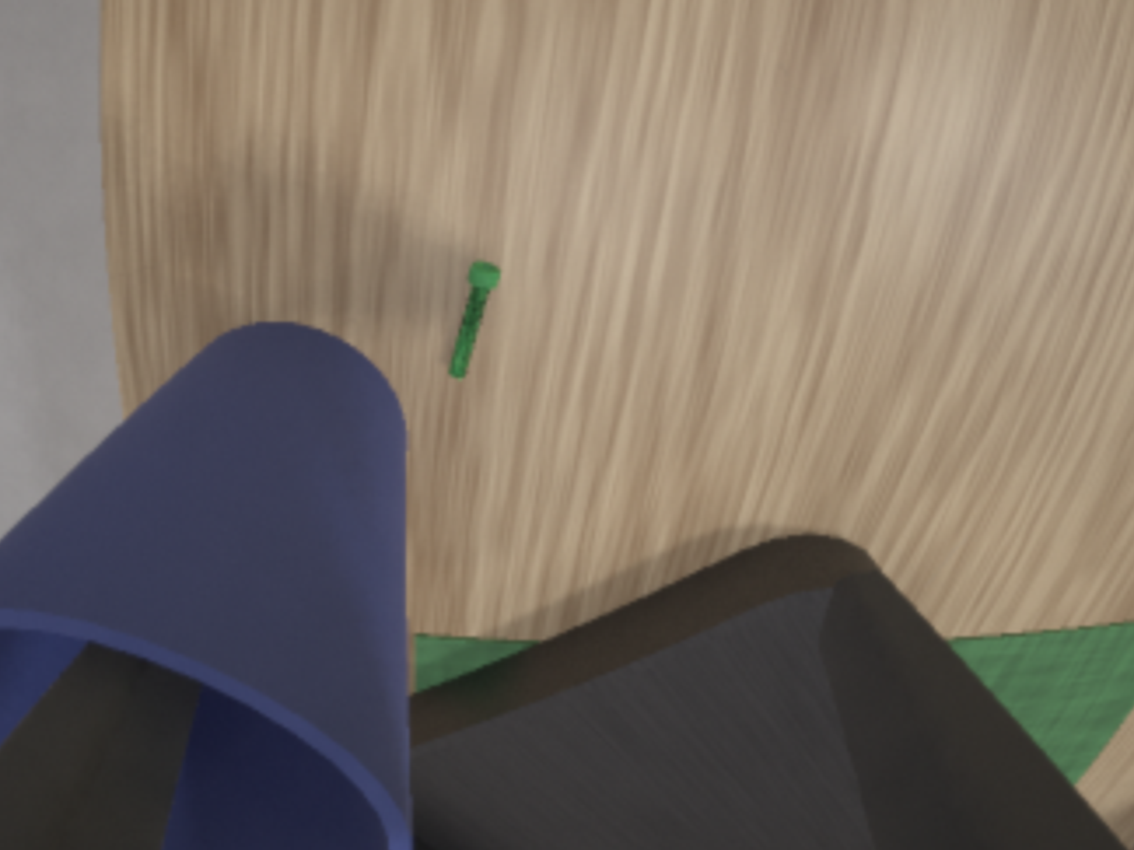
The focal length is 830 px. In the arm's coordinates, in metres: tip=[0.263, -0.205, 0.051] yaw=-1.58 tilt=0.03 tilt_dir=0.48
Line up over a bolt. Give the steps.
Bolt: at (474, 313)
Going straight down, the gripper lands at: (518, 343)
Error right in the image ≈ -0.008 m
Error up in the image ≈ 0.009 m
Image right, in the arm's axes = (cos(yaw), sin(yaw)) = (cos(-1.58), sin(-1.58)) = (-0.009, -1.000)
Image up, in the arm's axes = (-sin(yaw), cos(yaw)) = (1.000, -0.009)
Move = error right * image right + error up * image up = -0.008 * (-0.009, -1.000) + 0.009 * (1.000, -0.009) = (0.009, 0.008) m
Goal = tip + move = (0.263, -0.205) + (0.009, 0.008) = (0.272, -0.197) m
Length of the move = sqrt(0.009^2 + 0.008^2) = 0.012 m
Lined up already (within 0.02 m)? 0.012 < 0.02, so yes
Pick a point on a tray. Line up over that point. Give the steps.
Tray: at (663, 795)
Going straight down, the gripper lands at: (518, 343)
Error right in the image ≈ 0.045 m
Error up in the image ≈ -0.161 m
Image right, in the arm's axes = (cos(yaw), sin(yaw)) = (cos(-1.58), sin(-1.58)) = (-0.009, -1.000)
Image up, in the arm's axes = (-sin(yaw), cos(yaw)) = (1.000, -0.009)
Move = error right * image right + error up * image up = 0.045 * (-0.009, -1.000) + (-0.161) * (1.000, -0.009) = (-0.161, -0.044) m
Goal = tip + move = (0.263, -0.205) + (-0.161, -0.044) = (0.102, -0.249) m
Length of the move = sqrt((-0.161)^2 + (-0.044)^2) = 0.167 m
Lined up already (within 0.02 m)? 0.167 >= 0.02, so no
